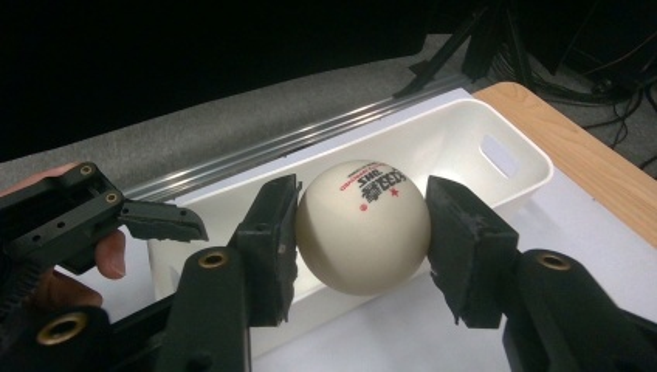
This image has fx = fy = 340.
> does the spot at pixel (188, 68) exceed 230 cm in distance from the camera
no
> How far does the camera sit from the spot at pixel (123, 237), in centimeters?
18.3 cm
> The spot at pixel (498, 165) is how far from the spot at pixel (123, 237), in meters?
0.351 m
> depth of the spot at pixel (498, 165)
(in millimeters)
364 mm
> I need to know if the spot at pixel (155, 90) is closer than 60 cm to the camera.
no
